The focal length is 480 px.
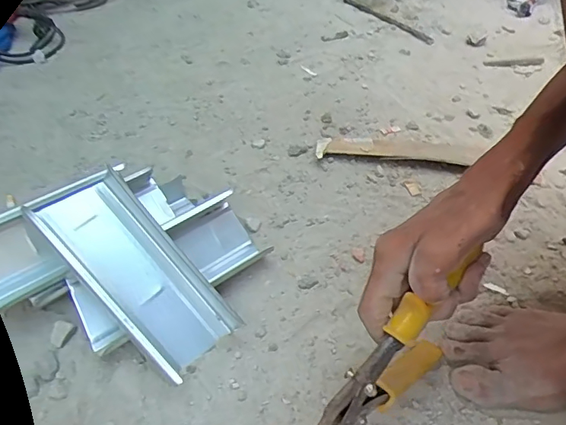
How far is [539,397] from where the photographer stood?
1.292 feet

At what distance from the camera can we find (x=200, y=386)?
16.24 inches

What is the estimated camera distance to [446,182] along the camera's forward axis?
617mm

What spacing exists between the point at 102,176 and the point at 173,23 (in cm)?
64.4

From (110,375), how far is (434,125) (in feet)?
1.817

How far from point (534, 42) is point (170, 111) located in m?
0.701

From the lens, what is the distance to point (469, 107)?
752 millimetres

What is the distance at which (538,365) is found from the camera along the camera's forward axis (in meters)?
0.394

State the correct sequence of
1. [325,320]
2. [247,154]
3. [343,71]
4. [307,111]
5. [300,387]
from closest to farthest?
[300,387]
[325,320]
[247,154]
[307,111]
[343,71]

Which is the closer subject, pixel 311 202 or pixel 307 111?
pixel 311 202

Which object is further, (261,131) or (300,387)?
(261,131)

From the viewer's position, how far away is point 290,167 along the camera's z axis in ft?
2.077

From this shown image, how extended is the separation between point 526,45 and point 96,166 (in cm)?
79.5

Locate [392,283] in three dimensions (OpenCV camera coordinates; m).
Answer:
(0.073, 0.048, 0.322)

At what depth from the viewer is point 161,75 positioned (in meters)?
0.820

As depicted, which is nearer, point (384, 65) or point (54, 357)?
point (54, 357)

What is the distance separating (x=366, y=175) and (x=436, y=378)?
11.14 inches

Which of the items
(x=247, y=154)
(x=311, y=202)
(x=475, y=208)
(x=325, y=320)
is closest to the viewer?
(x=475, y=208)

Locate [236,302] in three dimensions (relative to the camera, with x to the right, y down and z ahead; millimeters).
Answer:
(-47, 90, 478)

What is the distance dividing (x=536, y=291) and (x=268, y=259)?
276 millimetres

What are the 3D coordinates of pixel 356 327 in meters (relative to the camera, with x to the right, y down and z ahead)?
(0.069, 0.109, 0.453)

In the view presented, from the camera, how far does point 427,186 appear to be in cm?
61.3

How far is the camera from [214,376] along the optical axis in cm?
41.9
